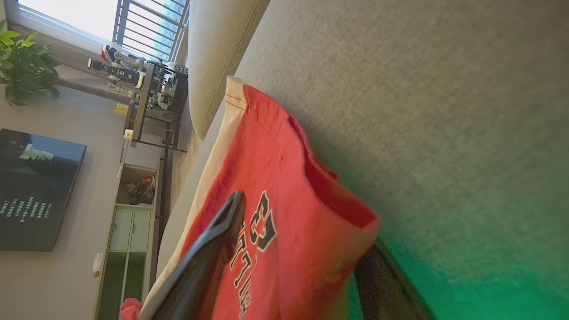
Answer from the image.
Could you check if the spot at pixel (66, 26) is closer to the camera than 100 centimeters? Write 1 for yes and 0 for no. 0
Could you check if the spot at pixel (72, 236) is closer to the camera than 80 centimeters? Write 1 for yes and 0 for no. 0
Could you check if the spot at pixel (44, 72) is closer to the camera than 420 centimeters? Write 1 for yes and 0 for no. 1
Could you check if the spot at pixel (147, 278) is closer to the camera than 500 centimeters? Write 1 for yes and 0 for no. 1
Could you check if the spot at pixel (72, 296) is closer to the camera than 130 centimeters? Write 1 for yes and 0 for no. 0
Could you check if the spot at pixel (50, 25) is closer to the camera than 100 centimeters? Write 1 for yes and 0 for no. 0
